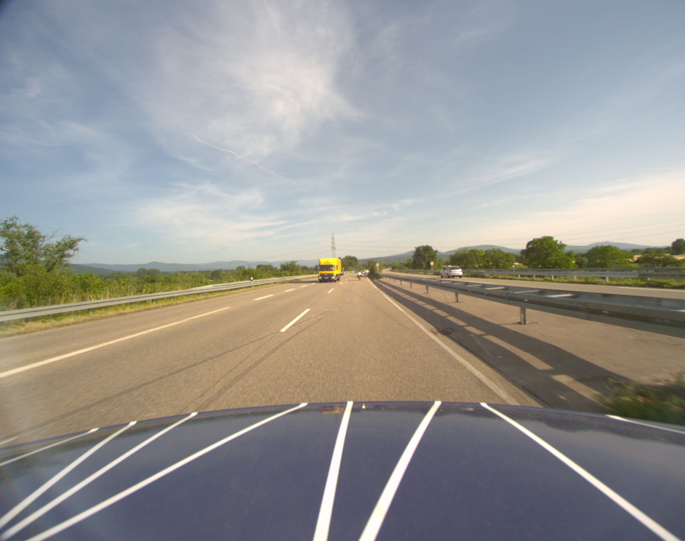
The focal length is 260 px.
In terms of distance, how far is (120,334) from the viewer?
7.89 metres

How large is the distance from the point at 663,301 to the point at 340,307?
1175 centimetres

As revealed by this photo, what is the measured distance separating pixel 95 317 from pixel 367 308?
1160cm

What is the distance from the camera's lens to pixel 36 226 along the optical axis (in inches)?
1436

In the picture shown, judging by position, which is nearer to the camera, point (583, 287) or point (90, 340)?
point (90, 340)

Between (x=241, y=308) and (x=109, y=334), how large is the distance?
188 inches

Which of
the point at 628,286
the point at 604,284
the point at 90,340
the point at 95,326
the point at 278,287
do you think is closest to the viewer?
the point at 90,340

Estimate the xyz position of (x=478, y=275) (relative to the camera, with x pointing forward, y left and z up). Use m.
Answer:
(31.24, -16.68, -0.63)

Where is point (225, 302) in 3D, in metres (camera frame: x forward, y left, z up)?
(15.70, 6.93, -1.90)

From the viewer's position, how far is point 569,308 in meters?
4.83

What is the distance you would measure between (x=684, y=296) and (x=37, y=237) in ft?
202

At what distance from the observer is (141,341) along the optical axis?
22.2 feet

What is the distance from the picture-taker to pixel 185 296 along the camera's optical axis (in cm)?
1678

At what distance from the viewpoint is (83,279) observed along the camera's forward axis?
708 inches

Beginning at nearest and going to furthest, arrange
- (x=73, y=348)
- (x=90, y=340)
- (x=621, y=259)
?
(x=73, y=348) → (x=90, y=340) → (x=621, y=259)

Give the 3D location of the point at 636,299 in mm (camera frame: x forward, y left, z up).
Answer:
(9334, -10994, -1089)

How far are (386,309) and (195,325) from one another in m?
7.04

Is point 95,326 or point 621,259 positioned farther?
point 621,259

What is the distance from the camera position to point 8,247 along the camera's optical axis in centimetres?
3325

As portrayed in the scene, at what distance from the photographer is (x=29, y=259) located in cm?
3571

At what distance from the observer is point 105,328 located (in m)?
9.24

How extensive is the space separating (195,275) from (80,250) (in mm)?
25441

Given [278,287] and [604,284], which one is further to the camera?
[278,287]
